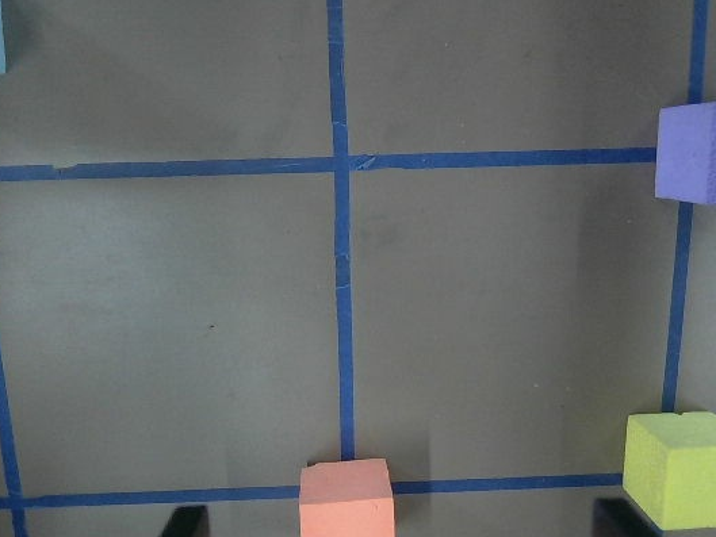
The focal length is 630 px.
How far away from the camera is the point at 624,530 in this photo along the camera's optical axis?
12.8cm

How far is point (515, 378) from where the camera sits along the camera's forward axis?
453 mm

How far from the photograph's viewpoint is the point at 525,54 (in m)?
0.416

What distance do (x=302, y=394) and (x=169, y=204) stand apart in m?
0.161

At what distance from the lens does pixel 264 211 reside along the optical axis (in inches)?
16.78

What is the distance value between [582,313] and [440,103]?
0.582 feet

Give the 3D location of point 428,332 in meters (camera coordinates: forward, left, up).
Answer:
(0.445, -0.050, -0.045)

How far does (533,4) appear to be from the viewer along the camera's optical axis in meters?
0.411

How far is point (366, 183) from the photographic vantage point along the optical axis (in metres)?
0.426

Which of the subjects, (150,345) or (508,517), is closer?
(150,345)

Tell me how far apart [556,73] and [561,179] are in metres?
0.069

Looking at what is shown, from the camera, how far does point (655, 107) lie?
0.425 m

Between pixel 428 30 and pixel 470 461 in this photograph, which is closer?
pixel 428 30

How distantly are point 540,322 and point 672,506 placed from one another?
0.144 m

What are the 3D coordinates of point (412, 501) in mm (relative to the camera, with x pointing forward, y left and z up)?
(466, -40, -174)

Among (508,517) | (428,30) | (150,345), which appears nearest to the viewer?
(428,30)

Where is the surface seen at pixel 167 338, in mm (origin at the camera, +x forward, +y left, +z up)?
(438, 134, -49)

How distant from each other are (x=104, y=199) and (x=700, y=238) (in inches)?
16.09

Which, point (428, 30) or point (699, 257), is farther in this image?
point (699, 257)

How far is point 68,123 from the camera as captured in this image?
16.20 inches

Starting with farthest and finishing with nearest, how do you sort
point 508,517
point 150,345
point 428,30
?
point 508,517 → point 150,345 → point 428,30

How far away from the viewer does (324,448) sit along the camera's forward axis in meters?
0.456

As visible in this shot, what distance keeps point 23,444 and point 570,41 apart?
469 millimetres
